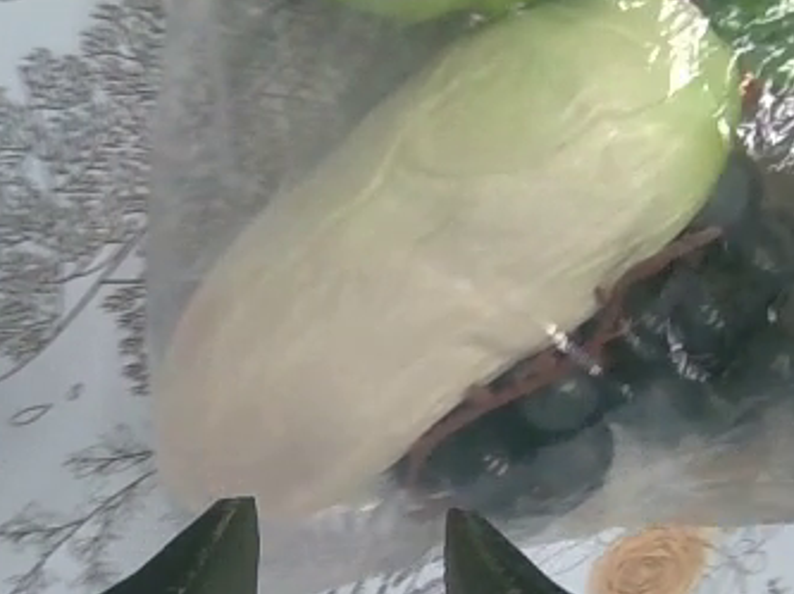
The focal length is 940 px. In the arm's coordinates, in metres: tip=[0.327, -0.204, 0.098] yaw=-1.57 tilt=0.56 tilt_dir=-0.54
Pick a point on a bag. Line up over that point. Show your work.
Bag: pixel (625, 177)
Where the gripper would land: (303, 455)
Gap right in the image ~ 0.047 m
Gap up in the image ~ 0.052 m
Image right, in the arm's axes = (cos(yaw), sin(yaw)) = (cos(-1.57), sin(-1.57)) = (0.001, -1.000)
Image up, in the arm's axes = (-sin(yaw), cos(yaw)) = (1.000, 0.001)
Move = gap right * image right + gap up * image up = 0.047 * (0.001, -1.000) + 0.052 * (1.000, 0.001) = (0.052, -0.047) m
Target = tip + move = (0.327, -0.204) + (0.052, -0.047) = (0.379, -0.251) m
Distance to move = sqrt(0.052**2 + (-0.047)**2) = 0.070 m
Lined up before moving (within 0.02 m)? 0.070 >= 0.02, so no
